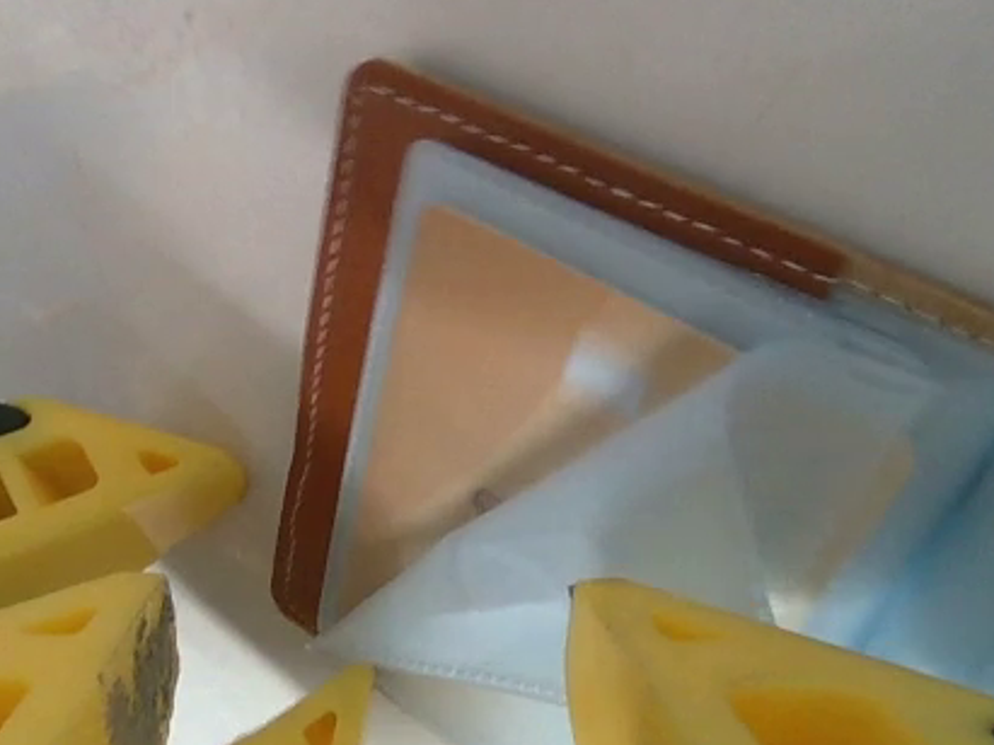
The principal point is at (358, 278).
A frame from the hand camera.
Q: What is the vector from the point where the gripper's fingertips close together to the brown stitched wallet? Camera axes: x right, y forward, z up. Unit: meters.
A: (0.003, 0.020, 0.054)
